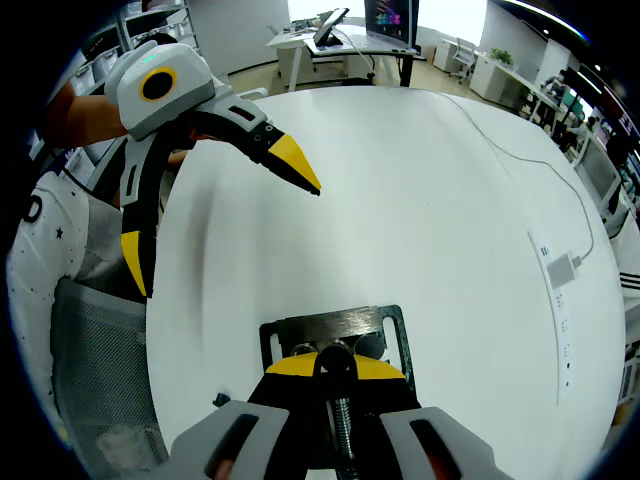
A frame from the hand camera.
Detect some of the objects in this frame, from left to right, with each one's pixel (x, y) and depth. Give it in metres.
1. small black plastic part: [221, 399]; 0.154 m
2. white office desk: [415, 211]; 0.241 m

